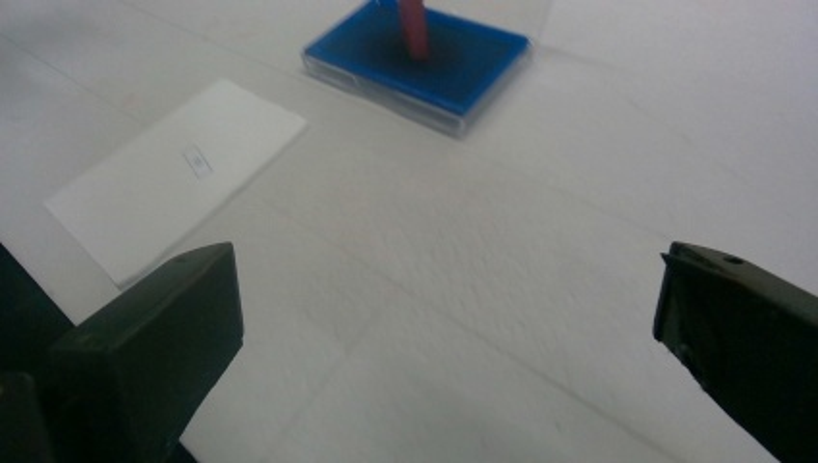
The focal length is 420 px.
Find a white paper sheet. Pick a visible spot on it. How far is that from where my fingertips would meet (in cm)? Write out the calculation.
Where the fingertips would meet: at (441, 255), depth ≈ 11.2 cm
White paper sheet: at (149, 193), depth ≈ 25.6 cm
Ahead = object depth - fingertip depth = 25.6 - 11.2 = 14.4 cm
Right of the fingertips ≈ -16.7 cm
Down from the fingertips ≈ -2.9 cm
Distance = √(ahead² + right² + down²) = √(14.4² + (-16.7)² + (-2.9)²) = 22.2 cm
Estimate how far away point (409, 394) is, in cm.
17.5
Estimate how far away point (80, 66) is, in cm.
34.3
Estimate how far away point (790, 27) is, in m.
0.281
